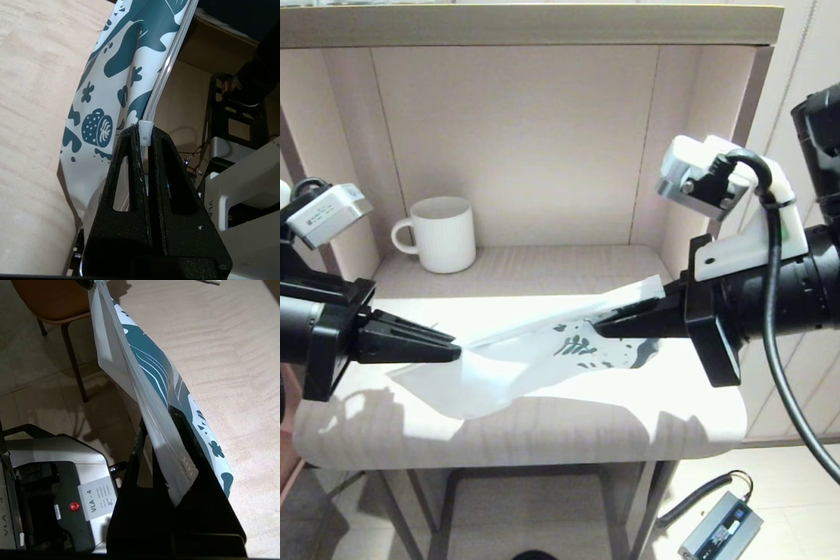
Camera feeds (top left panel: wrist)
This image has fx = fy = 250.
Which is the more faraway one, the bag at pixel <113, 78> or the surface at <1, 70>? the surface at <1, 70>
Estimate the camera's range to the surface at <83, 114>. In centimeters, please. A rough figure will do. approximately 17cm
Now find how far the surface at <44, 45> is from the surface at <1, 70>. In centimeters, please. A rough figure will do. approximately 6cm
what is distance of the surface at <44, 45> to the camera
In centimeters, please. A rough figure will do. approximately 28cm
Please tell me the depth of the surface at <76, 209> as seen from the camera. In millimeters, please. approximately 197mm
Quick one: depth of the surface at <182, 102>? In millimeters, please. approximately 1409mm
